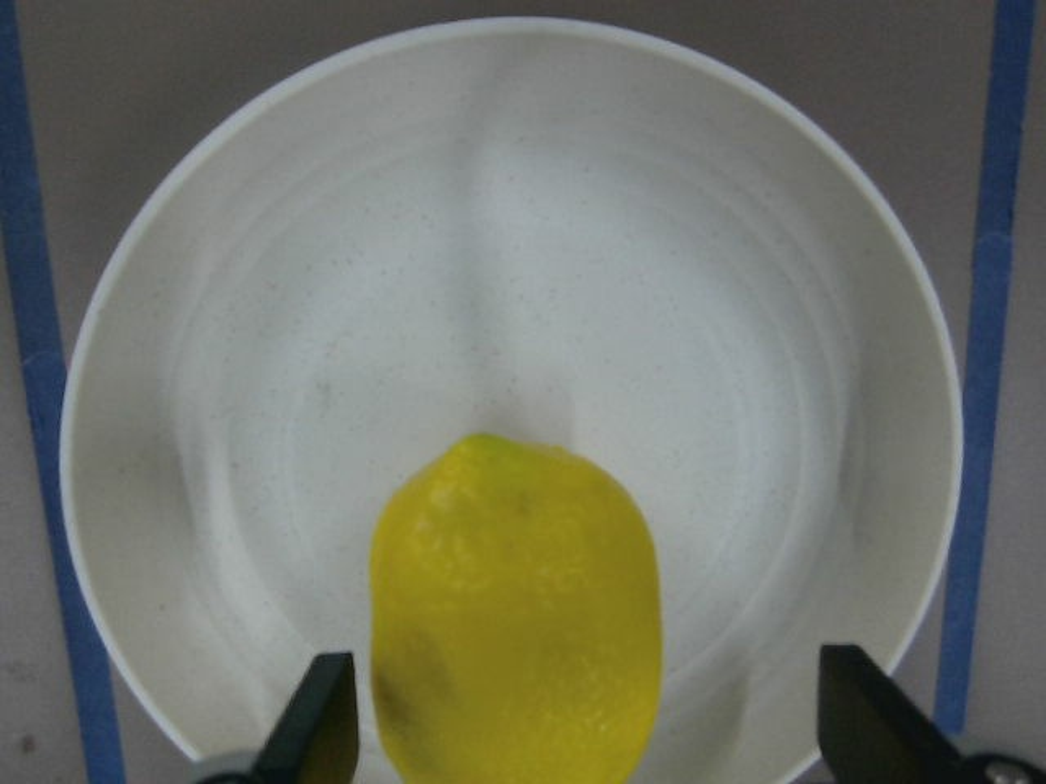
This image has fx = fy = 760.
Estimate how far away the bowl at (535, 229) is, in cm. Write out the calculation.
True size: about 19.1 cm
Edge pixels: (65, 402), (956, 398)
Apparent size = sqrt((956 - 65)^2 + (402 - 398)^2) = 891 px
Distance = focal length * true size / apparent size = 760 * 19.1 / 891 = 16.3 cm
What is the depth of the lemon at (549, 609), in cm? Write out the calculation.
True size: about 5.5 cm
Edge pixels: (373, 609), (657, 609)
Apparent size = 657 - 373 = 284 px
Distance = focal length * true size / apparent size = 760 * 5.5 / 284 = 14.7 cm
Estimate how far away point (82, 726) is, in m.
0.201
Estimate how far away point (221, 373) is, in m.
0.177
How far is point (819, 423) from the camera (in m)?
0.189
